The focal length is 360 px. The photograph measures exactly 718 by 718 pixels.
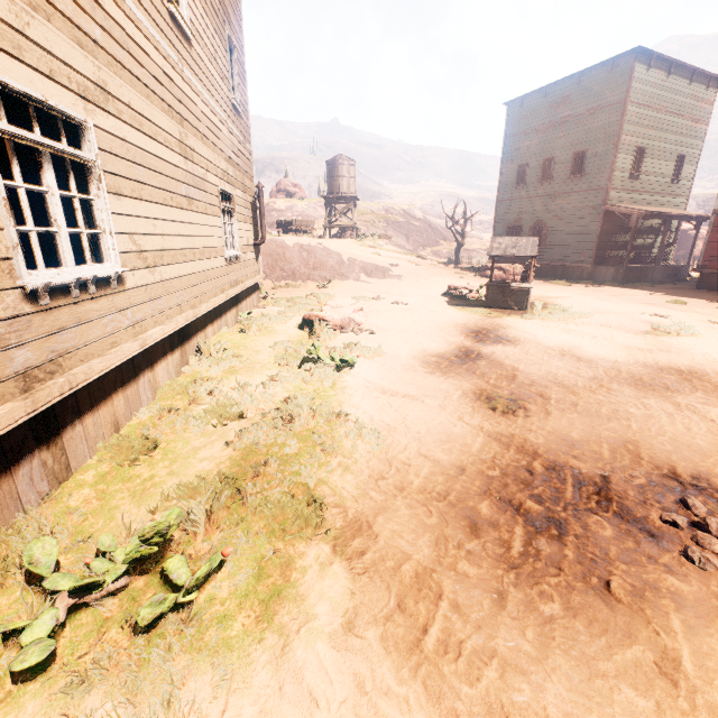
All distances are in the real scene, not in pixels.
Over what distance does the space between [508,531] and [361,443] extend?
1.74 m

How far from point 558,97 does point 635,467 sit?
84.1 feet

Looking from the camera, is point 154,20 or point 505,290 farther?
point 505,290

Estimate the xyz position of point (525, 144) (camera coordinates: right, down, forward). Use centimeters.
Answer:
(1089, -1404, 2347)

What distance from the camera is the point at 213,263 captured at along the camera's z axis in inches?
302

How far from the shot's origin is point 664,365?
6.72 m

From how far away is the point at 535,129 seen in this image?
2269cm

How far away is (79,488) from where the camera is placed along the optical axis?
3.33m

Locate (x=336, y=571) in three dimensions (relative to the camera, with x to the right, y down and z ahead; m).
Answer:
(-0.16, 1.49, 2.51)

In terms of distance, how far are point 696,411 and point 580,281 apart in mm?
18284

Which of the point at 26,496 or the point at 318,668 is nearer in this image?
the point at 318,668

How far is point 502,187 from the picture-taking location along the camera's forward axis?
25.6 m

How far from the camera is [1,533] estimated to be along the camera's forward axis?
2.69 meters

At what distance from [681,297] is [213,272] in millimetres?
17605

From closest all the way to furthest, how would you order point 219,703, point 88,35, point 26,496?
point 219,703, point 26,496, point 88,35

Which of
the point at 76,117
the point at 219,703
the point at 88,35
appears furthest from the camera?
the point at 88,35

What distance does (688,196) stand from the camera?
22469 millimetres

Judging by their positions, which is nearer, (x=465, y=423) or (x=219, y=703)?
(x=219, y=703)

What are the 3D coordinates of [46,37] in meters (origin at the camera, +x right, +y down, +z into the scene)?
(-2.73, -2.81, 3.14)

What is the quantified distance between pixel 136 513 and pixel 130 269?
9.55 feet

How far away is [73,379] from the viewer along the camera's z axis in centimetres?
325

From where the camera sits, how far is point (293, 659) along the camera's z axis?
2.00 m

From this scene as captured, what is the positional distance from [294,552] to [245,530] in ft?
1.52
